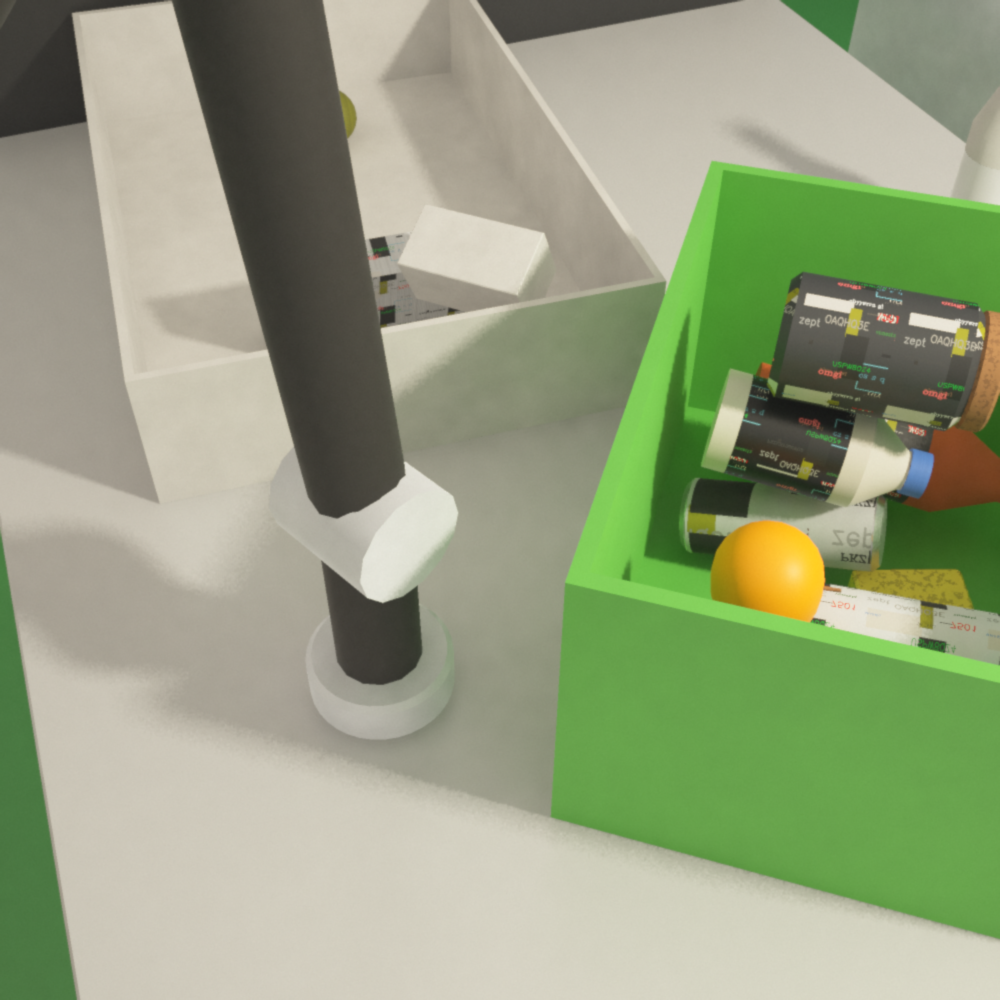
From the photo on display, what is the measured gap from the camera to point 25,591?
860 millimetres

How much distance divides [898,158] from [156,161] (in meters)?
0.77

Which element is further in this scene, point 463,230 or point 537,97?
point 537,97

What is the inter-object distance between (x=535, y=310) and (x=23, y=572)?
416mm

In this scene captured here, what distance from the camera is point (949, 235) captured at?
821 mm

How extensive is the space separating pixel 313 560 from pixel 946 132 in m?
0.87

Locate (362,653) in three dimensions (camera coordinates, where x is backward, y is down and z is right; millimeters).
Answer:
(-740, 93, -84)

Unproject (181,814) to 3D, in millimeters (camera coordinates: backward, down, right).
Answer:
(-738, 191, -193)

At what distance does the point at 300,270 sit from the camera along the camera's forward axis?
523 mm

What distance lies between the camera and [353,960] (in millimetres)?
675

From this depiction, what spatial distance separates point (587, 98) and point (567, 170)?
33.5cm

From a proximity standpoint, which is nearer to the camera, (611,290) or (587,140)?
(611,290)

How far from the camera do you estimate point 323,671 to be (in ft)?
2.52

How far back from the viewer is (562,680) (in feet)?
2.08

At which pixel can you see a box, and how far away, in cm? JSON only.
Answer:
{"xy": [474, 261], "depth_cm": 91.8}

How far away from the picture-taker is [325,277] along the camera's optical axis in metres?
0.53

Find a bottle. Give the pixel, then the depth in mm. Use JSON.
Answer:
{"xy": [809, 447], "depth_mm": 761}

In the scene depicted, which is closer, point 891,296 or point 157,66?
point 891,296

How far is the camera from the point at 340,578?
0.69 m
